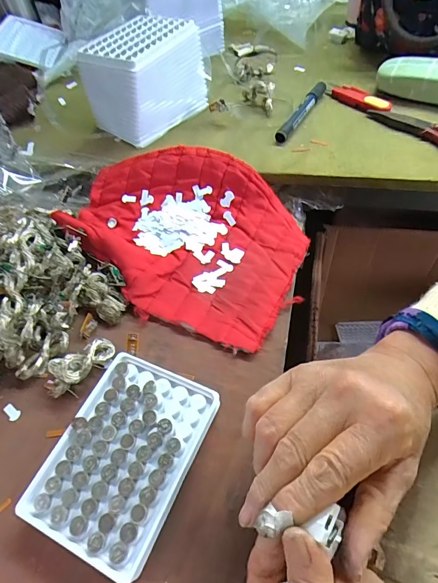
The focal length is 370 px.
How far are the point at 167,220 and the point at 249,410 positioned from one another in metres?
0.263

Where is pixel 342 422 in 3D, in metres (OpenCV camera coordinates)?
(0.063, 0.067, 0.191)

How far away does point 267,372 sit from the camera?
0.322 metres

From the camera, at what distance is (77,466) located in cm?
26.8

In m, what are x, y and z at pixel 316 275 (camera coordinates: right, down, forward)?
(0.168, -0.027, 0.645)

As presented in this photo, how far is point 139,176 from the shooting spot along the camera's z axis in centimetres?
44.4

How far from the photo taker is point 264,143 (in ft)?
1.493

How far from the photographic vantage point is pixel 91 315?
1.201ft

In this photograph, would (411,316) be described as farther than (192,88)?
No

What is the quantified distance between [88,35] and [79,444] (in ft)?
2.179

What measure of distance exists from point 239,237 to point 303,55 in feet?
1.316

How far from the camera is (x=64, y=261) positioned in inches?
14.58

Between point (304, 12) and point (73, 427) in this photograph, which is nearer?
point (73, 427)

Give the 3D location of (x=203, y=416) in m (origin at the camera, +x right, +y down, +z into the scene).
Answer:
(-0.012, 0.095, 0.286)

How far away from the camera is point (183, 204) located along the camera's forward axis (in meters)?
0.437

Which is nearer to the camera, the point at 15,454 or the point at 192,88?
the point at 15,454

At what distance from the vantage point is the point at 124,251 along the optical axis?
0.385 metres

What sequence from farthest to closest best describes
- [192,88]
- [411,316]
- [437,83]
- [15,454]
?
[192,88] > [437,83] > [15,454] > [411,316]

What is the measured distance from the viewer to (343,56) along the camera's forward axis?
22.65 inches

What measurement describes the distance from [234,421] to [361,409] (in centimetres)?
13.3

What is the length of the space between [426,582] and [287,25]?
0.780m

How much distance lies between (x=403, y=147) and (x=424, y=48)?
0.542 ft

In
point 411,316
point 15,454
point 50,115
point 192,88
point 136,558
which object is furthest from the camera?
point 50,115
